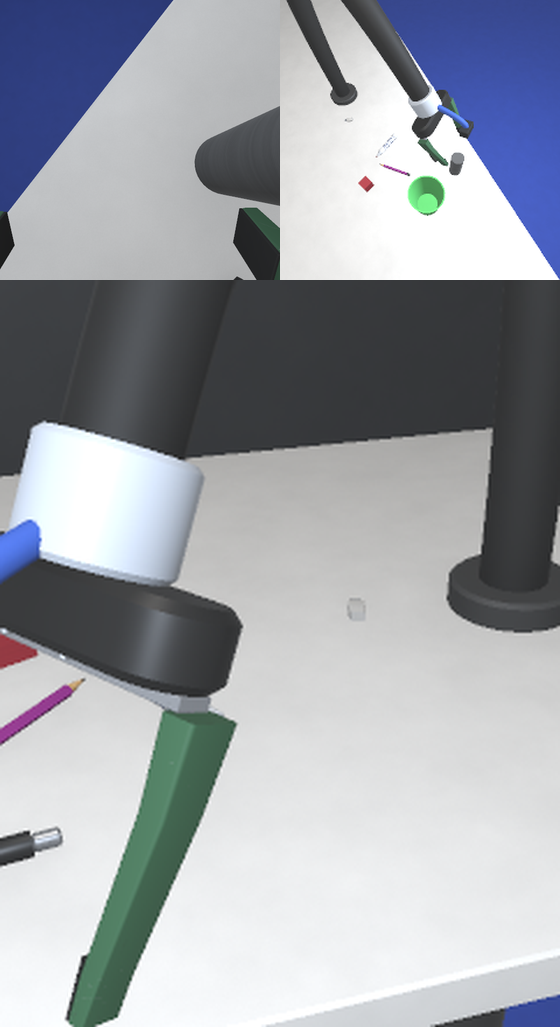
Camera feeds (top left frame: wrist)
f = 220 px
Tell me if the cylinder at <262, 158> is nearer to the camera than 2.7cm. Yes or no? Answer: no
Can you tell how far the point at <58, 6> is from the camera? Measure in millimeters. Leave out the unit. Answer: 1053
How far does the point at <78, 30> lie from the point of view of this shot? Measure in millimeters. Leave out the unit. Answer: 1037
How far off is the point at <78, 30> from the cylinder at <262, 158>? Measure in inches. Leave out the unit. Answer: 45.9
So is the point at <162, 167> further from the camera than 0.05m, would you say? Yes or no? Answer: yes
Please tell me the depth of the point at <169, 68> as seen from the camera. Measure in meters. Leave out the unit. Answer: 0.131
